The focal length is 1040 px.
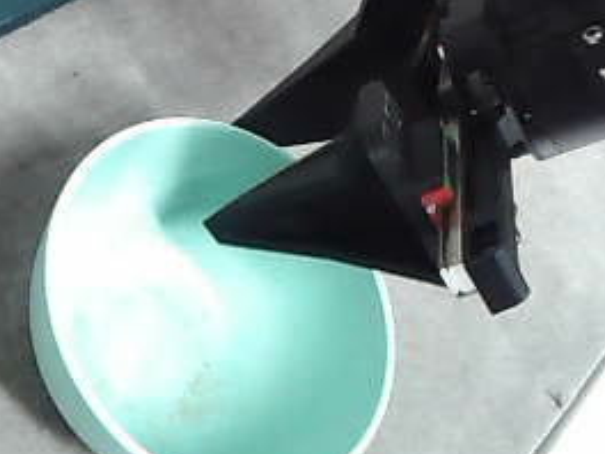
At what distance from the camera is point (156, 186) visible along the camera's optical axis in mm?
348

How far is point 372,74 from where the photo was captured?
1.124 feet

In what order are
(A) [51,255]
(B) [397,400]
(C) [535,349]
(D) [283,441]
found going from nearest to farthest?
(A) [51,255] < (D) [283,441] < (B) [397,400] < (C) [535,349]

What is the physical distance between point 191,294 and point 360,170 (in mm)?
99

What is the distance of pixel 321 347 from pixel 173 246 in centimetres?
6.5

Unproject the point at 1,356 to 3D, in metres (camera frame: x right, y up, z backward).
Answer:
(-0.094, -0.040, -0.316)

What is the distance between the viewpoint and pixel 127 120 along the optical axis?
38.1 centimetres

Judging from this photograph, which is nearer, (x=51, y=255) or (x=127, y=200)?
(x=51, y=255)

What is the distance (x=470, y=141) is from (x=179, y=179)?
99 mm

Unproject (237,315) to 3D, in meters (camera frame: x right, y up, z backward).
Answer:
(-0.023, -0.032, -0.375)

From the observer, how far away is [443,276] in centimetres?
29.6

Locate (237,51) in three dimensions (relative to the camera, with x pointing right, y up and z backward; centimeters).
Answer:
(-2.7, 7.2, -42.7)

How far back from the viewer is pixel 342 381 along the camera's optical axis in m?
0.342

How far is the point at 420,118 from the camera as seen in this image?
30.7 cm

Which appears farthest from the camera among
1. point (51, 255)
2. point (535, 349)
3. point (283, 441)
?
point (535, 349)

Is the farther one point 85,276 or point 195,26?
point 195,26

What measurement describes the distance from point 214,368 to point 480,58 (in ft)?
0.455

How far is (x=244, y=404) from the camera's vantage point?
1.152 ft

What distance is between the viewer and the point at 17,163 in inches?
13.61

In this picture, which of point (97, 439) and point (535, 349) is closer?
point (97, 439)

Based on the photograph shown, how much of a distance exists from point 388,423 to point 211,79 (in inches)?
5.92

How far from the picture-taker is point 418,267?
1.009 feet
